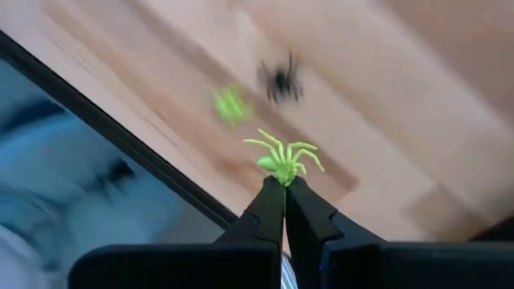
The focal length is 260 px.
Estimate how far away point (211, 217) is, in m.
0.234
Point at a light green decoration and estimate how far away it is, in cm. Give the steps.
Pixel: (233, 108)
Edges: (223, 87), (239, 122)
Apparent span = √((239 − 223)² + (122 − 87)²) = 38 px
Physical span ≈ 2.8 cm
Distance from the camera = focal length × physical span / apparent span = 260 × 2.8 / 38 = 19.2 cm
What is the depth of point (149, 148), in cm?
22.3
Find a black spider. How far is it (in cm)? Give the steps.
Pixel: (283, 83)
Edges: (266, 83), (295, 76)
Apparent span = √((295 − 266)² + (83 − 76)²) = 30 px
Physical span ≈ 2.0 cm
Distance from the camera = focal length × physical span / apparent span = 260 × 2.0 / 30 = 17.3 cm
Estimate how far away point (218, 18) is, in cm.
17.1
